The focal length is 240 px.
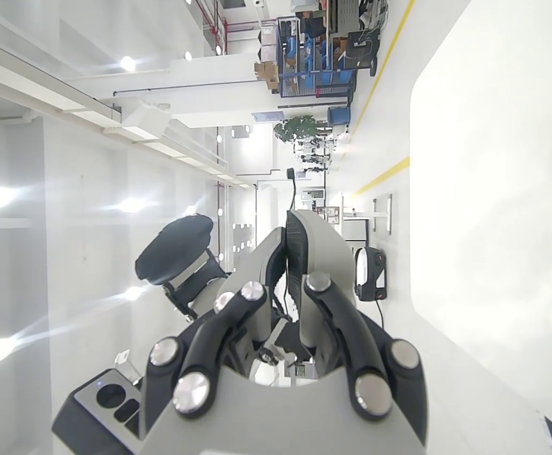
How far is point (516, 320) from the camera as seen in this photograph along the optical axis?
29.8 cm

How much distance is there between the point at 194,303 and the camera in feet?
0.67

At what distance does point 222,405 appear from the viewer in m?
0.06

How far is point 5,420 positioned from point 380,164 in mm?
5927

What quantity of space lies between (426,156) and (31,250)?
4.90 metres

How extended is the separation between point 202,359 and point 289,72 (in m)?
5.12

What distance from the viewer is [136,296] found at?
16.013 feet

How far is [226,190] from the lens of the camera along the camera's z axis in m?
8.00

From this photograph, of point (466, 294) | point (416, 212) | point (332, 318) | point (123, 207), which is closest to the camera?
point (332, 318)

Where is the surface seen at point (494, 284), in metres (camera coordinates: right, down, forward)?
(0.317, 0.083, 0.334)

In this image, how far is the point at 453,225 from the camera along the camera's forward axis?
1.418ft

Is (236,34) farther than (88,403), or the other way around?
(236,34)

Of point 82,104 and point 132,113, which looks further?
point 132,113

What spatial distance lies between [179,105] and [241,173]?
3058 millimetres

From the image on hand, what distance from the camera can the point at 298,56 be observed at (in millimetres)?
4169

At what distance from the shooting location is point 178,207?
616.1cm

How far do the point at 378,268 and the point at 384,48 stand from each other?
276.6 cm

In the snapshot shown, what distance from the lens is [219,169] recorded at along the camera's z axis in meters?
6.77

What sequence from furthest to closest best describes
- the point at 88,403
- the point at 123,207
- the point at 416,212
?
the point at 123,207 > the point at 416,212 > the point at 88,403

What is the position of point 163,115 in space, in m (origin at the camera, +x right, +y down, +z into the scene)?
(-2.168, -2.171, 4.683)

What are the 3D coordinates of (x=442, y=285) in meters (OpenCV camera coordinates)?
(0.335, 0.116, 0.466)

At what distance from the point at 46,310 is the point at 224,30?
24.388 ft
